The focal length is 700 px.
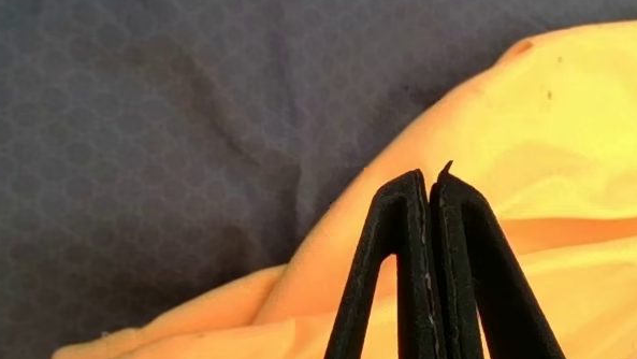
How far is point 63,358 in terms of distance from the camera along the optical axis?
7.09 inches

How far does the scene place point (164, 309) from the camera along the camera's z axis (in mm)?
206

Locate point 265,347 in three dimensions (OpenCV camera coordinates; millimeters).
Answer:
(-14, 45, 184)

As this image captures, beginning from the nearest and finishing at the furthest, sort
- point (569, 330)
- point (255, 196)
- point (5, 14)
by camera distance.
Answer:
point (5, 14) < point (255, 196) < point (569, 330)

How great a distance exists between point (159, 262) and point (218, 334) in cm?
3.6

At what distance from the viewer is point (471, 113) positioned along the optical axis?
24.0 centimetres

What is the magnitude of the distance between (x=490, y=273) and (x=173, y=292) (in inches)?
4.72

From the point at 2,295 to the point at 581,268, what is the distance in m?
0.208

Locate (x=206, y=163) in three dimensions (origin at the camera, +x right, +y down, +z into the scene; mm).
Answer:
(-32, -4, 203)

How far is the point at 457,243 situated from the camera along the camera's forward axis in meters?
0.110

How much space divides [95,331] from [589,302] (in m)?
0.208

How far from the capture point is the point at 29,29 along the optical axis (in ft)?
0.576

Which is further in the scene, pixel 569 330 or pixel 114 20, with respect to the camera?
pixel 569 330

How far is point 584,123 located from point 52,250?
0.204 m

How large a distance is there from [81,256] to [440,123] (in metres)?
0.121

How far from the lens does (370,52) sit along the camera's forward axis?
0.231 metres

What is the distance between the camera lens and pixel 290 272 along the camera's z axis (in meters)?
0.209

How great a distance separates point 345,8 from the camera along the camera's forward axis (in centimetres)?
22.5

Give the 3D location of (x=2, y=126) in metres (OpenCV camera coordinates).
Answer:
(-0.076, -0.013, 0.175)

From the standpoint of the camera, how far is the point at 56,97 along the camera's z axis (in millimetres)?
180

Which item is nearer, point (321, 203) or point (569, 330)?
point (321, 203)

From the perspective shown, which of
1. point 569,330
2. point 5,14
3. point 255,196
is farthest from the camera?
point 569,330

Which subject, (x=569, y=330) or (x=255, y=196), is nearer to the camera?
(x=255, y=196)
